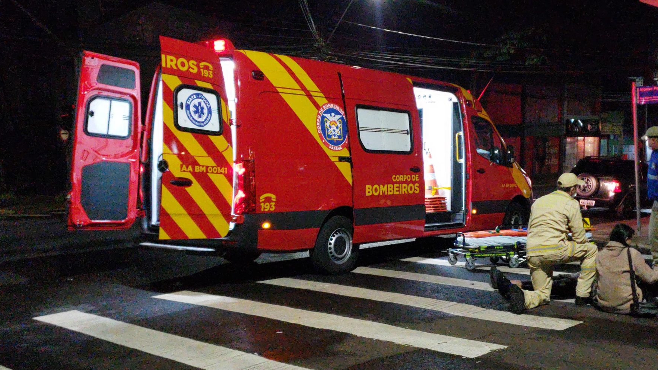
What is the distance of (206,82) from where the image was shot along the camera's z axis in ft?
26.6

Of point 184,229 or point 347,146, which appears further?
point 347,146

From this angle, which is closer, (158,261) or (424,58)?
(158,261)

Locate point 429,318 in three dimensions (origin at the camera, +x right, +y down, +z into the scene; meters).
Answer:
(1.02, 1.36, 6.81)

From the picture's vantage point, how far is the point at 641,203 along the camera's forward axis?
1745cm

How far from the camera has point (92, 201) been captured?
894 cm

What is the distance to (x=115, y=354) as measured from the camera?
5.86m

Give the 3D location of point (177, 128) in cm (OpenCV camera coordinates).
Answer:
(-171, -65, 786)

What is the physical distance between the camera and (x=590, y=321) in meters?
6.56

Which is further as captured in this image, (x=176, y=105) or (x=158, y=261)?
(x=158, y=261)

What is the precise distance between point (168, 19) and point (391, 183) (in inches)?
989

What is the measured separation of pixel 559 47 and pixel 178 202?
29.2m

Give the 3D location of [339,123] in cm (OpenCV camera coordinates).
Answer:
(15, -84, 921)

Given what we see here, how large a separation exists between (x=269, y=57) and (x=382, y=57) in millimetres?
18805

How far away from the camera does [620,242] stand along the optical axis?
21.6 ft

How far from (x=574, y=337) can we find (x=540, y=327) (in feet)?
1.42

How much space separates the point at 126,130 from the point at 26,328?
132 inches

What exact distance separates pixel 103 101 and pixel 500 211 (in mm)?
6656

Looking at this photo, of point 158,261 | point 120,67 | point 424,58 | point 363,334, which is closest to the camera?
point 363,334

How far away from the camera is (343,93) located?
9.32m

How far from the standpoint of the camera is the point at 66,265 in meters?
10.5

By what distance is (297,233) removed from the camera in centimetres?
872

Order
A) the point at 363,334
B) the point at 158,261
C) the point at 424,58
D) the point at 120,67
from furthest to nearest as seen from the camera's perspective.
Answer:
the point at 424,58 > the point at 158,261 > the point at 120,67 > the point at 363,334
